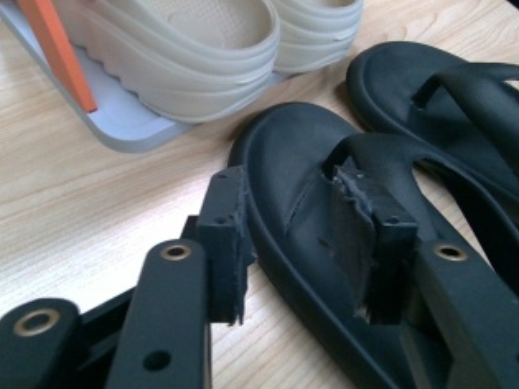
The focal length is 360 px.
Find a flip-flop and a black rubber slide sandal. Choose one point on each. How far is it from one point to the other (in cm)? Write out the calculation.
Flip-flop: pixel (437, 98), depth ≈ 26.5 cm
Black rubber slide sandal: pixel (422, 318), depth ≈ 7.4 cm
Gap in the image plane ≈ 14.0 cm
Depth gap = 26.5 - 7.4 = 19.1 cm
Straight-line distance = √(gap in the image plane² + depth gap²) = √(14.0² + 19.1²) = 23.7 cm
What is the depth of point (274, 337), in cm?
17.8
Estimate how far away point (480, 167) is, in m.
0.24
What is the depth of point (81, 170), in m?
0.20
